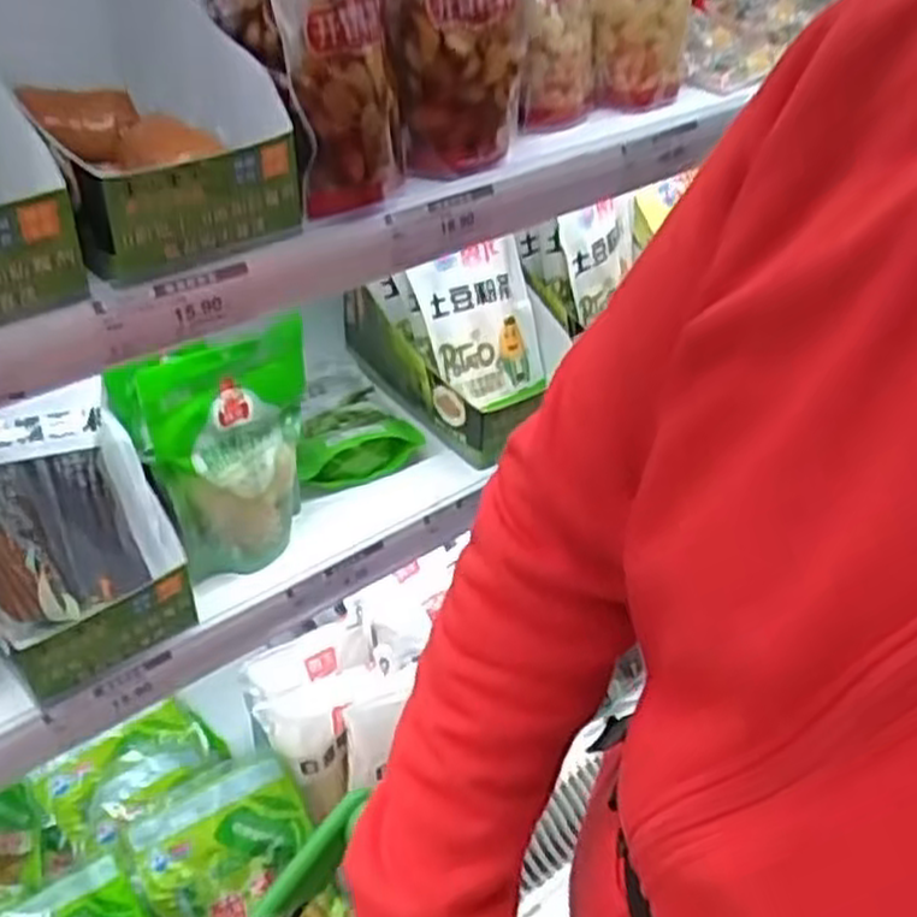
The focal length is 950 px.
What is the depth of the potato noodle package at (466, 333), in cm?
95.0
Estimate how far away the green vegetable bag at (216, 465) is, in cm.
77.0
